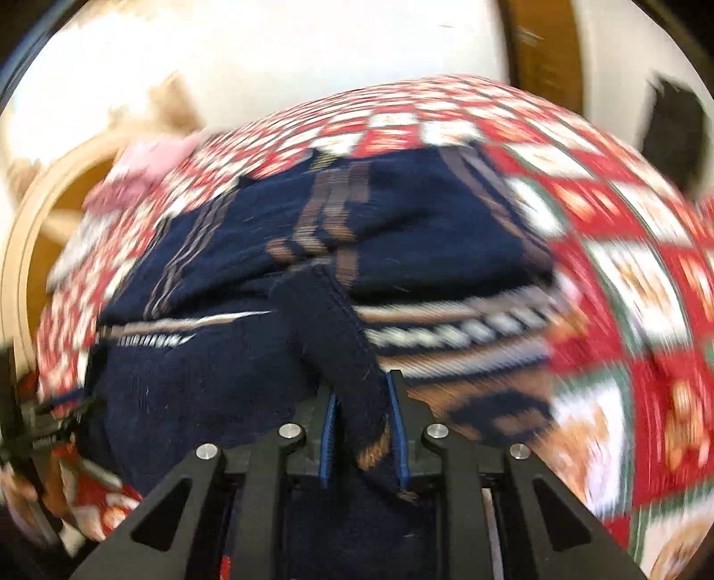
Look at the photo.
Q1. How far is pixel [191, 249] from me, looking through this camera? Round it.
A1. 23 cm.

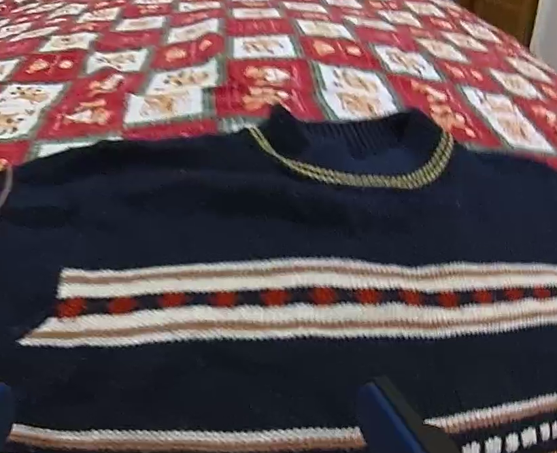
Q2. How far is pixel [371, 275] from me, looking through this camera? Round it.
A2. 22 cm.

